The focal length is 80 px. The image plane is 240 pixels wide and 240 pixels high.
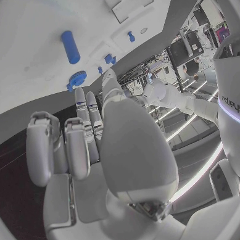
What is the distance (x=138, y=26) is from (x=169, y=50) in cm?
54.7

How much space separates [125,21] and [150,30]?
0.405ft

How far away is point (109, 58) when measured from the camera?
0.22m

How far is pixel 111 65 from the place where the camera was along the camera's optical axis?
0.33 meters

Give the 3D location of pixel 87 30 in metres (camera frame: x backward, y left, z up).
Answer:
(-0.101, 0.054, 0.122)

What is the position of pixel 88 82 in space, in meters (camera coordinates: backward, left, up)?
(-0.360, 0.149, 0.140)

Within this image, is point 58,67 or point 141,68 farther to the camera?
point 141,68

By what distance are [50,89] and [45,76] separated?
0.08 metres

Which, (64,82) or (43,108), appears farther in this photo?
(43,108)

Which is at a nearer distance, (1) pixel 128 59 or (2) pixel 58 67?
(2) pixel 58 67

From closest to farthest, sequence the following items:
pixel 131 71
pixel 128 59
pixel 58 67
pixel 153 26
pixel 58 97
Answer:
pixel 58 67 < pixel 153 26 < pixel 58 97 < pixel 128 59 < pixel 131 71

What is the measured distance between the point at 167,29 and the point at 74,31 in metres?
0.35

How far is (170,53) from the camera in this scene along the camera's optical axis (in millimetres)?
502

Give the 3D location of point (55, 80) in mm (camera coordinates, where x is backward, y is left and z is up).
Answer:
(-173, 173, 81)

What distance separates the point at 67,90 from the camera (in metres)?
0.29

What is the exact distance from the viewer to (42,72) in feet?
0.36

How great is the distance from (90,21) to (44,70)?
0.381 ft

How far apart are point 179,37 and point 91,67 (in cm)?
143.2

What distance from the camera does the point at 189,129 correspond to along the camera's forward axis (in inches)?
115.97

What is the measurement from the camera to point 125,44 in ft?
0.68

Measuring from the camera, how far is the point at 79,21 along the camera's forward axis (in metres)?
0.08

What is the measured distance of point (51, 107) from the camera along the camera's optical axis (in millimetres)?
335

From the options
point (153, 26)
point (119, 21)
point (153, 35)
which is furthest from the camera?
point (153, 35)
